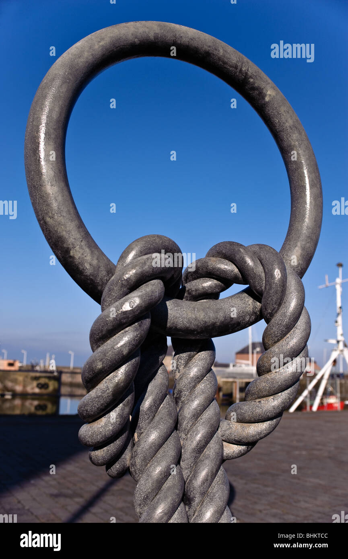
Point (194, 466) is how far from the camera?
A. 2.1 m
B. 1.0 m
A
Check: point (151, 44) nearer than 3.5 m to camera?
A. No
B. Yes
B
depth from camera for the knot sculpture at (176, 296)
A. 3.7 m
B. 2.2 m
B
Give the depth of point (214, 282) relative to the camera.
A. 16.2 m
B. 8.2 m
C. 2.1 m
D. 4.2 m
C
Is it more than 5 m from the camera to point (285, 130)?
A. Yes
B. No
B
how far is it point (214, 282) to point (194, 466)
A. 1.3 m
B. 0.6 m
B
